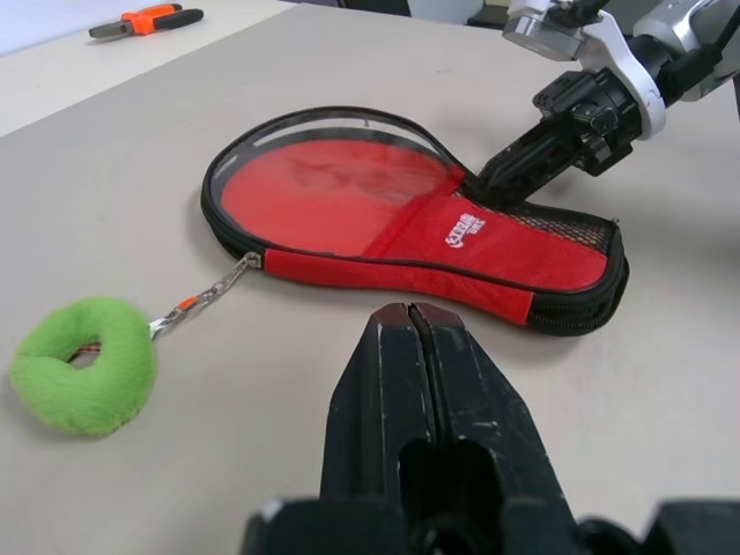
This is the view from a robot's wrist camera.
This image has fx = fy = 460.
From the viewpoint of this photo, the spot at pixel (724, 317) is 239 mm away.
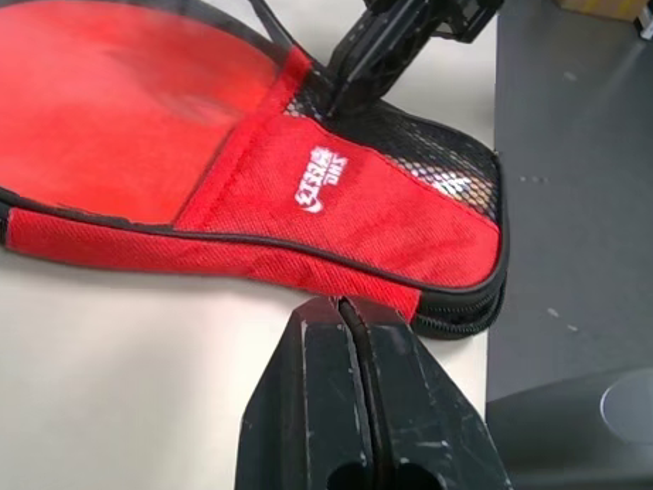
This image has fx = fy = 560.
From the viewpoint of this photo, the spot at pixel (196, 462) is 163 mm away.
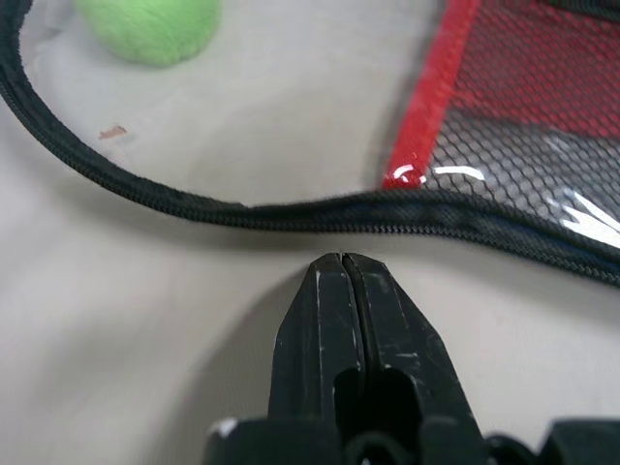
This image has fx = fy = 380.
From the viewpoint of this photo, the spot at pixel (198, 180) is 113 mm away.
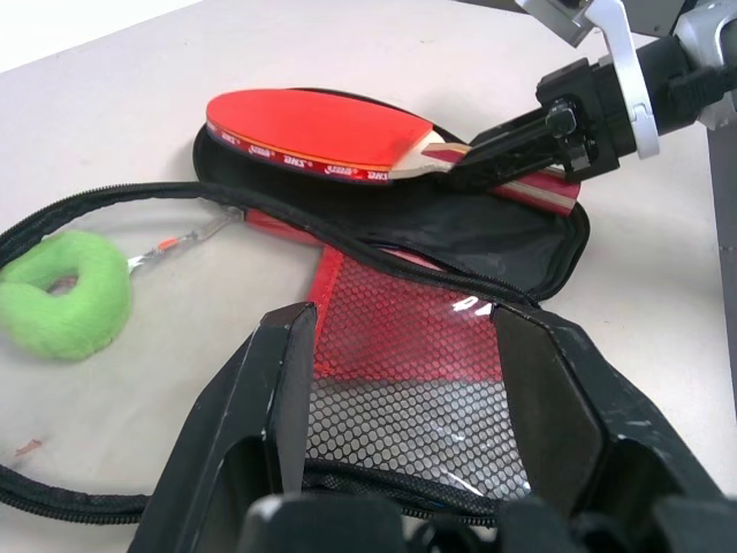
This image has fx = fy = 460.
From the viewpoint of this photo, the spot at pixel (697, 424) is 201 mm away.
